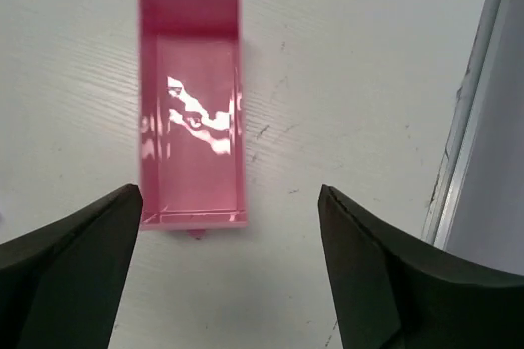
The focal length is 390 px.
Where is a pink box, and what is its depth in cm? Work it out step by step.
Position in the image: (191, 144)
Edges: (141, 113), (239, 110)
Size in pixels = sqrt((239 - 141)^2 + (113 - 110)^2) = 98 px
Real size: about 8.5 cm
Distance = focal length * real size / size in pixels = 390 * 8.5 / 98 = 33.8 cm
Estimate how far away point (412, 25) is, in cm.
36.7
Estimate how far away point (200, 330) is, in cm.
33.0
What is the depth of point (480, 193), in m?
0.369
